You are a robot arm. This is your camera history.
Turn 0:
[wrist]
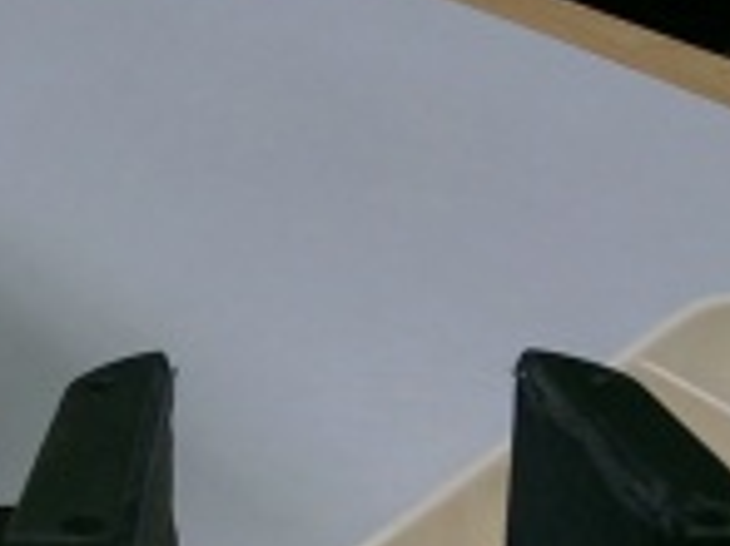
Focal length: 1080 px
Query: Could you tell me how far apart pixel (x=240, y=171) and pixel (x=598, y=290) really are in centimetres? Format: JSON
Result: {"estimate_cm": 15.5}
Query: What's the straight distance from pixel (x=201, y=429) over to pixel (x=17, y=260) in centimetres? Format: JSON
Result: {"estimate_cm": 11.7}
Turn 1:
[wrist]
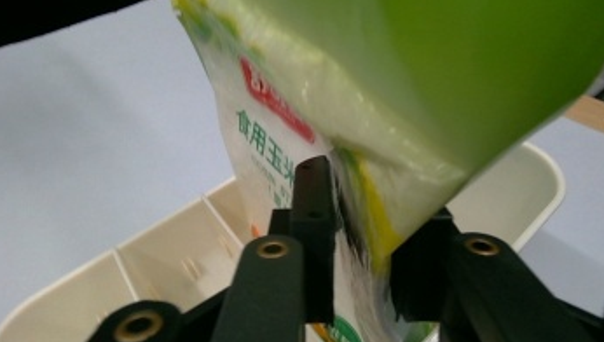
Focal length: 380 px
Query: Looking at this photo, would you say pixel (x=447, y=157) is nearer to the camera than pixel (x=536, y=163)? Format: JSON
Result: {"estimate": true}
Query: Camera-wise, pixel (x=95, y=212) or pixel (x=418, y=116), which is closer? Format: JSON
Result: {"estimate": "pixel (x=418, y=116)"}
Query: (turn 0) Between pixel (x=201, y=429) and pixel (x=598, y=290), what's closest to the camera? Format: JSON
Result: {"estimate": "pixel (x=201, y=429)"}
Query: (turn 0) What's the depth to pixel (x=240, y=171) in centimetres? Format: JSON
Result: {"estimate_cm": 45.6}
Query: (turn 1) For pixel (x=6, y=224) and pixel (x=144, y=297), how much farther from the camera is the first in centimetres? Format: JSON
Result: {"estimate_cm": 7.2}
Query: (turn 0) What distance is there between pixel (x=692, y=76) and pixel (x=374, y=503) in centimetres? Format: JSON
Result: {"estimate_cm": 33.0}
